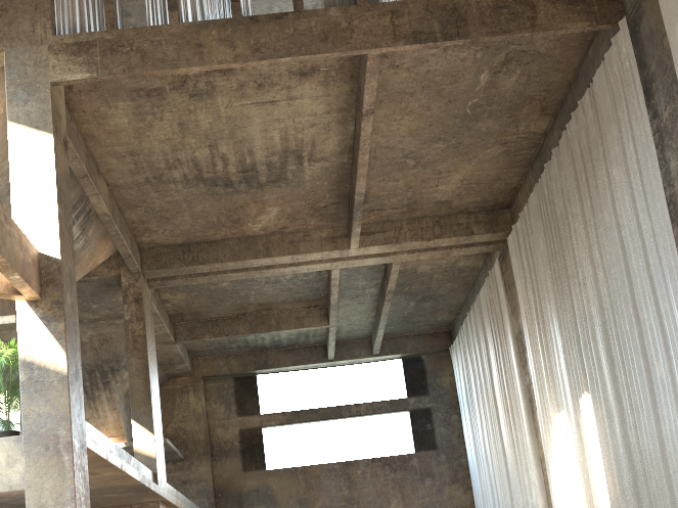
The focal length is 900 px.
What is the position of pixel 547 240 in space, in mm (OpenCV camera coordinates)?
(3860, -221, 16988)

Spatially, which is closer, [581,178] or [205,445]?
[581,178]

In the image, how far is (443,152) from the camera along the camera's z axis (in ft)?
57.0

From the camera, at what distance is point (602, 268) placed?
14200mm

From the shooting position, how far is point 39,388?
11.1m

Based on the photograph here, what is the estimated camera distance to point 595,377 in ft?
48.6

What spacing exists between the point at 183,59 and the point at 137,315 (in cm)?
768

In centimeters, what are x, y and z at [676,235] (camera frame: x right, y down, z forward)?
(438, -22, 1196)

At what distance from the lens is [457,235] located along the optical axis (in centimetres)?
1996

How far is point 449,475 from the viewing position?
27303 mm

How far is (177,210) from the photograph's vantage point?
18183mm

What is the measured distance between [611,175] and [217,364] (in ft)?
56.1

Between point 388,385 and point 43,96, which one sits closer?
point 43,96

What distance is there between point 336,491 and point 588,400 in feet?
44.2

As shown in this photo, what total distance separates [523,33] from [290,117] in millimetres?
4159

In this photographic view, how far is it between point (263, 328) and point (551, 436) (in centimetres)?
965

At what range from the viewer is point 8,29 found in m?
13.0

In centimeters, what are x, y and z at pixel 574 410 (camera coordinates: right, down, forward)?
(422, 279, 1597)

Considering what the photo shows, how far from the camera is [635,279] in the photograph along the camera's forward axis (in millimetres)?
13006

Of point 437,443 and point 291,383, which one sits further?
point 291,383

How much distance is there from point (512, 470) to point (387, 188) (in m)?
7.65

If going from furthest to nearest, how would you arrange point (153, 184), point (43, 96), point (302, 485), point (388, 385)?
point (388, 385), point (302, 485), point (153, 184), point (43, 96)

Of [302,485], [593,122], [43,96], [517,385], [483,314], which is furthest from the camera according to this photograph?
[302,485]
